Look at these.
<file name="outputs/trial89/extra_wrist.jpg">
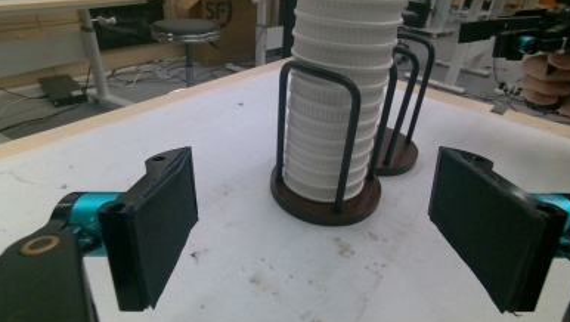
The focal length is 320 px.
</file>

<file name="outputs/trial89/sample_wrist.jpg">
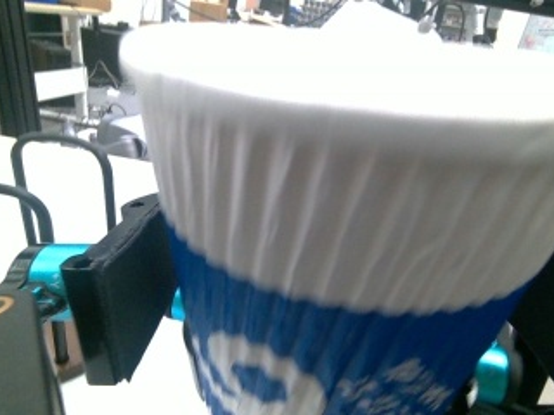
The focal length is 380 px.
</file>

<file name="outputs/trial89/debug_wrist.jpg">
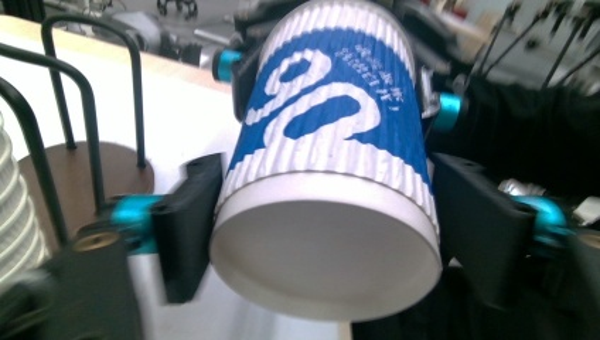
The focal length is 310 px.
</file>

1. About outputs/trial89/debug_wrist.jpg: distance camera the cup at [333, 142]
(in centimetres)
7 centimeters
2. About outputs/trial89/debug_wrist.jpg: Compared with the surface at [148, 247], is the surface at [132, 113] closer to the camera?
no
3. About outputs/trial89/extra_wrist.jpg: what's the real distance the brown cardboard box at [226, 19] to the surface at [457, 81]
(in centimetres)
201 centimeters
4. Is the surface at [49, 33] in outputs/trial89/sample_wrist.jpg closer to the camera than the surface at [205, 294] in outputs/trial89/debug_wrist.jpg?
no
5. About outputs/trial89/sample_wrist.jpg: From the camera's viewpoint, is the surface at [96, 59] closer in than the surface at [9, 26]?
no
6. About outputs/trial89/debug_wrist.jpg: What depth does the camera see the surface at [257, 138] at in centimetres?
8 centimeters
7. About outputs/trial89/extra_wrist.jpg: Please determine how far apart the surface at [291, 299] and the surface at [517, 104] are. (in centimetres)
291 centimeters
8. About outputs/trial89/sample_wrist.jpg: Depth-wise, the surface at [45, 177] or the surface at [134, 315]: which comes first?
the surface at [134, 315]
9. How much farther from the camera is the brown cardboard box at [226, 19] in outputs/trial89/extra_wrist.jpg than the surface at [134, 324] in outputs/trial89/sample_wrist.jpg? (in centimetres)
247 centimeters
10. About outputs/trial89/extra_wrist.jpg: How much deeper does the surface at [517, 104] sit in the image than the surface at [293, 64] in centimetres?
222 centimeters
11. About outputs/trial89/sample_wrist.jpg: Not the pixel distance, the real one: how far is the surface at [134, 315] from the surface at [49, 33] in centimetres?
320 centimeters
